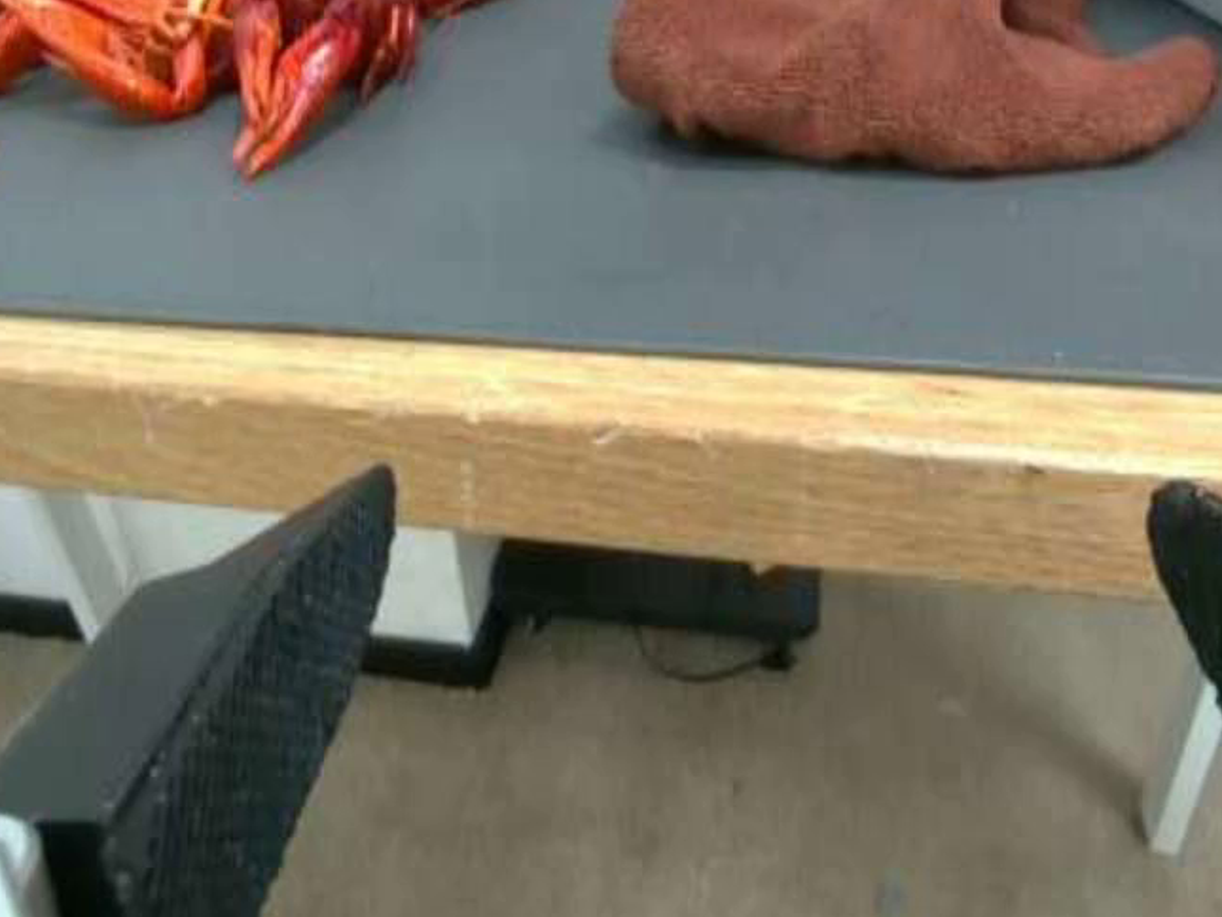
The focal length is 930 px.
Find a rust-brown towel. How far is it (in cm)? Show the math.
Position in the image: (895, 40)
Endpoints: (619, 4), (1219, 71)
Size in the image = sqrt((1219 - 619)^2 + (71 - 4)^2) = 604 px
Real size: about 17.7 cm
Distance = focal length * real size / size in the image = 930 * 17.7 / 604 = 27.3 cm
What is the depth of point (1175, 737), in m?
0.970
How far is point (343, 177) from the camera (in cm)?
26.5
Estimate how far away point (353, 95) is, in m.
0.316
